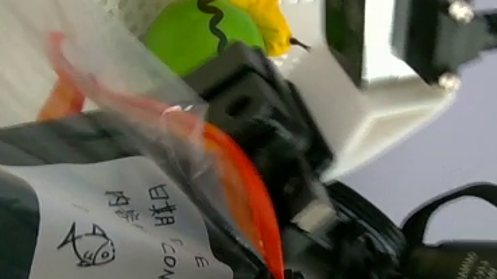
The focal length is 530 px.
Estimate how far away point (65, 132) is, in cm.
15.1
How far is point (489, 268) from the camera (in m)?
0.179
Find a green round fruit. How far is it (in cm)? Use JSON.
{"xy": [195, 26], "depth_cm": 33.6}
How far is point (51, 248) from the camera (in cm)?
14.1
